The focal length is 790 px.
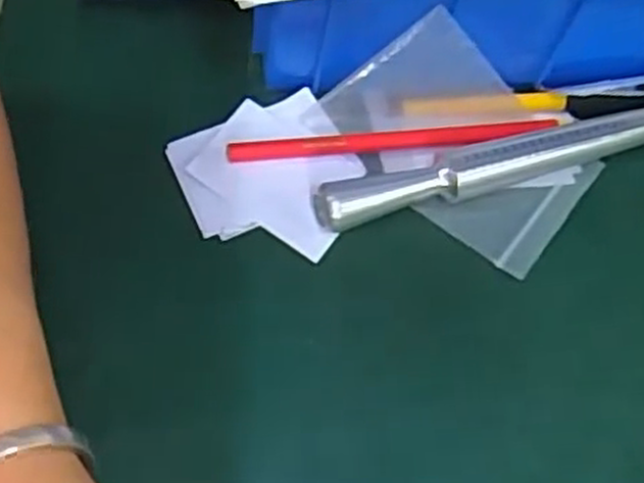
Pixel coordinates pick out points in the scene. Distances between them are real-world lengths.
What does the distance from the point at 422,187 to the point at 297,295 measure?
7.5cm

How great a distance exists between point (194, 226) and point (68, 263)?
0.058 m

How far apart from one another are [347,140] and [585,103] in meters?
0.114

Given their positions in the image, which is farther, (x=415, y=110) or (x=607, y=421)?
(x=415, y=110)

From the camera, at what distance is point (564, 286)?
0.363m

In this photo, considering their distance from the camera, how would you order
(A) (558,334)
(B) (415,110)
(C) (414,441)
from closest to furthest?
(C) (414,441), (A) (558,334), (B) (415,110)

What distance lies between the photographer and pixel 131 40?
0.397 meters

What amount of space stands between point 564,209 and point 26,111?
258 mm

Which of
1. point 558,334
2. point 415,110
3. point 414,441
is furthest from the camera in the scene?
point 415,110

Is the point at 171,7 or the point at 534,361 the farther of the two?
the point at 171,7

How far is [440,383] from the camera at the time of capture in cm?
33.3

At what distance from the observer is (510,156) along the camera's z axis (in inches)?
14.51

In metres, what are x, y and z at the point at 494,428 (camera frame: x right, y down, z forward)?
(0.065, 0.071, 0.326)

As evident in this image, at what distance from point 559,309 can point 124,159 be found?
0.205 m

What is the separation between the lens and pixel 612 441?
0.333 meters

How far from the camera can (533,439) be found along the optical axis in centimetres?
32.7

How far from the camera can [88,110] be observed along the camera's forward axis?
0.375 meters

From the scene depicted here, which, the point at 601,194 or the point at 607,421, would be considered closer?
the point at 607,421

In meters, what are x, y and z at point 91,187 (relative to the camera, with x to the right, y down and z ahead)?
(-0.109, -0.025, 0.360)

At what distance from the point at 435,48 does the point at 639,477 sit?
0.630 feet

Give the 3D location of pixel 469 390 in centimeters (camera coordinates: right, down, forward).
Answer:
(5.7, 5.8, 33.3)

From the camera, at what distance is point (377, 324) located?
342mm

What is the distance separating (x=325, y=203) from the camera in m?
0.347
